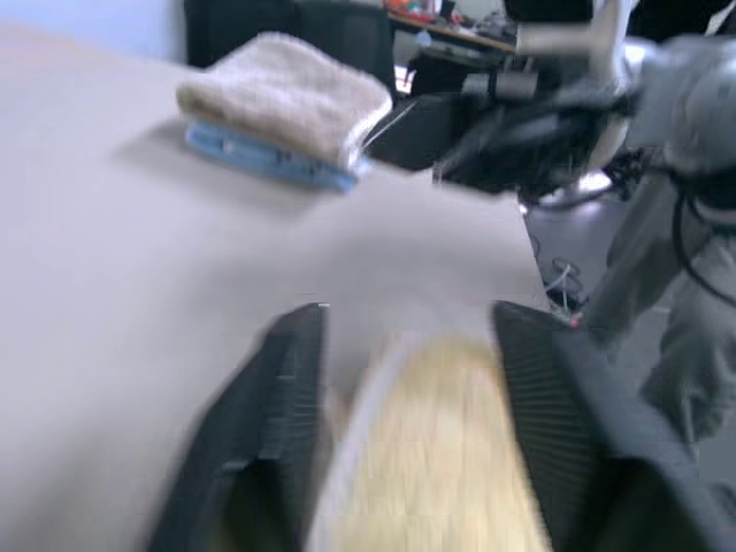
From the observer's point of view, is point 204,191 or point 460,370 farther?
point 204,191

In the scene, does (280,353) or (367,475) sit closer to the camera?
(280,353)

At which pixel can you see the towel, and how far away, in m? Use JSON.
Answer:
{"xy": [449, 461], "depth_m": 0.214}

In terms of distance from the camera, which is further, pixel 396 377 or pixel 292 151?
pixel 292 151

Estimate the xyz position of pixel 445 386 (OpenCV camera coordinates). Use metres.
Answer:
(0.042, 0.059, 0.247)

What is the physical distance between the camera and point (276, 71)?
45.5cm

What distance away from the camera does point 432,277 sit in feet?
1.12

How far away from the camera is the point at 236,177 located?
1.386 ft

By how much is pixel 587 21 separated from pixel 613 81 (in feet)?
0.09

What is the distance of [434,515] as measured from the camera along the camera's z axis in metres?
0.19

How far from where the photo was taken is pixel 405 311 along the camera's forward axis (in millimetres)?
301

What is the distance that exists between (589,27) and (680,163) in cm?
14.9

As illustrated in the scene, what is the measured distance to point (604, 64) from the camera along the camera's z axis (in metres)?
0.19

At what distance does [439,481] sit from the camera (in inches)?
8.06

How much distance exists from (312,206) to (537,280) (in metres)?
0.20

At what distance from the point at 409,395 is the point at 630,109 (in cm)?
17.3

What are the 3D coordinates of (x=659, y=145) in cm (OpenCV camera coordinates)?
(18.3, -8.4, 28.3)

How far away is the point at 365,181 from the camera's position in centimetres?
46.6
